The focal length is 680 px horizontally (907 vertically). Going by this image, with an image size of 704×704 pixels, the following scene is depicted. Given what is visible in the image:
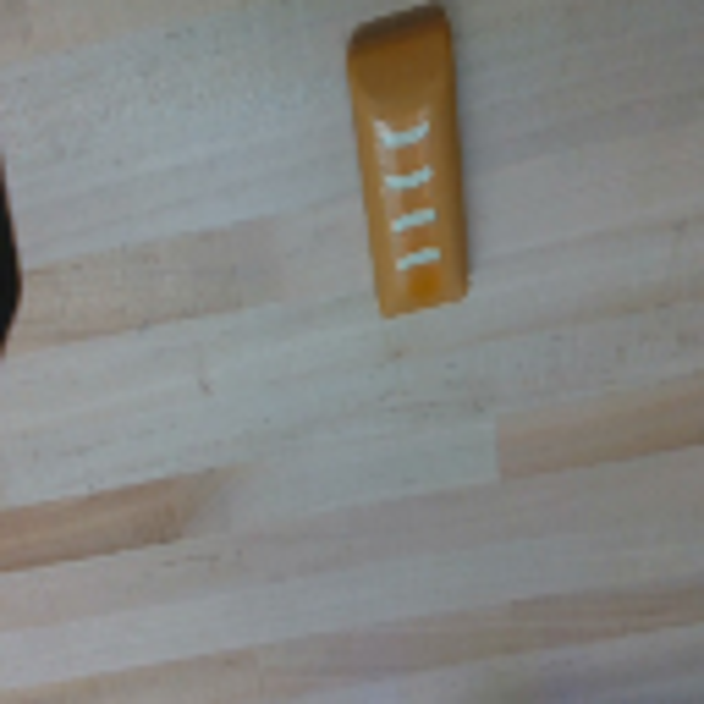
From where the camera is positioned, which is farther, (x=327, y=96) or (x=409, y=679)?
(x=409, y=679)

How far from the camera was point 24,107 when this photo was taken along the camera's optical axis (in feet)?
1.001

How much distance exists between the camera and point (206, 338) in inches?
13.60

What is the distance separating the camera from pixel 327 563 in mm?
396

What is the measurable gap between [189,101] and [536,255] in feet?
0.559

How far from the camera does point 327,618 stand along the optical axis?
0.410m

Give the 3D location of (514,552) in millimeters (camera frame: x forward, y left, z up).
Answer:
(393, -93, -87)

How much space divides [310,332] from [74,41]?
0.144 m

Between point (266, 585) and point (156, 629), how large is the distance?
0.072m

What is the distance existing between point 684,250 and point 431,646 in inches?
8.80

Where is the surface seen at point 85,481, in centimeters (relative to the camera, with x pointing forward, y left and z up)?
(37.5, 14.7, -5.4)

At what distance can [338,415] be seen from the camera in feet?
1.184

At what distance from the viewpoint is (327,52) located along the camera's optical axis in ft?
0.972

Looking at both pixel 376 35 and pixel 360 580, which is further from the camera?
pixel 360 580

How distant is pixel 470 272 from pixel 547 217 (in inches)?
1.58

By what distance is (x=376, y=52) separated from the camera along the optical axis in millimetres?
287

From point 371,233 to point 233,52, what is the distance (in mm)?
84

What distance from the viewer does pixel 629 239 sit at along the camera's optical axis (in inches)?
12.83

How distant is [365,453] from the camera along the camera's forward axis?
36.9cm

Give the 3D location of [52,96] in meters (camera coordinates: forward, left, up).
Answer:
(0.304, 0.133, 0.084)
